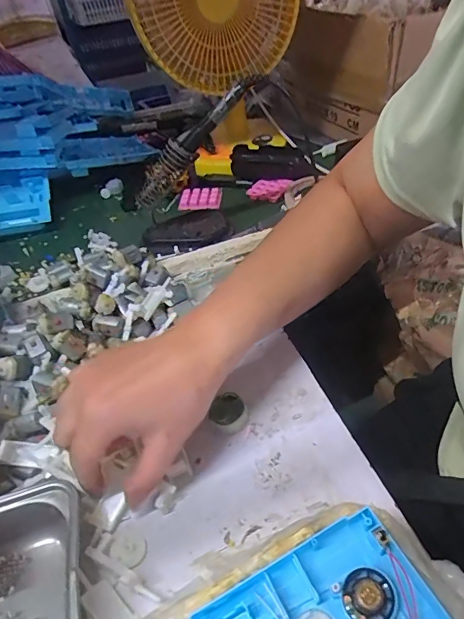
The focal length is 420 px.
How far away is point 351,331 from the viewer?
94.2 centimetres

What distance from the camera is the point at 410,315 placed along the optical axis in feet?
2.483

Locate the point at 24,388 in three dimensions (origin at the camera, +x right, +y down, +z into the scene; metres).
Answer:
(-0.180, 0.071, 0.385)

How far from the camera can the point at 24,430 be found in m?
0.352

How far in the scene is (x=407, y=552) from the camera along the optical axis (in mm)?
229

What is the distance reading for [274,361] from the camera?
0.391 m

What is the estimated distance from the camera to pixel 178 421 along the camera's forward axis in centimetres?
27.8

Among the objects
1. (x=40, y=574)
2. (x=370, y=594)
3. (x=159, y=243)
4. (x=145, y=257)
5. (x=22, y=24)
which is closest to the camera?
(x=370, y=594)

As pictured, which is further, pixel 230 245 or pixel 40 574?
pixel 230 245

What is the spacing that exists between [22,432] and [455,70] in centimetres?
39.2

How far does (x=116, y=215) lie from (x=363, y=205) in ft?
1.295

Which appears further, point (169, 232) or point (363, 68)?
point (363, 68)

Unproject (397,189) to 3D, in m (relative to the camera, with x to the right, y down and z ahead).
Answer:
(0.115, -0.082, 0.287)

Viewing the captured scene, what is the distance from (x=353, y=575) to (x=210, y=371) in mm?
150

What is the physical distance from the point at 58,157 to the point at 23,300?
258mm

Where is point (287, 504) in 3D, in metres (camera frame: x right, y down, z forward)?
(0.041, 0.144, 0.296)

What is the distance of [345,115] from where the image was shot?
2.359ft

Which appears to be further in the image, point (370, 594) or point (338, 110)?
point (338, 110)

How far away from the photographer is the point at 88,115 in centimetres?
89.3

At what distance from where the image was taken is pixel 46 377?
0.373m

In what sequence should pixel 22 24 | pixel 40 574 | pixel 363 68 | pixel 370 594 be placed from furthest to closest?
pixel 22 24 > pixel 363 68 > pixel 40 574 > pixel 370 594

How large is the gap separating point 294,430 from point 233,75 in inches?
20.26

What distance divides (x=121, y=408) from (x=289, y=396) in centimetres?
15.6
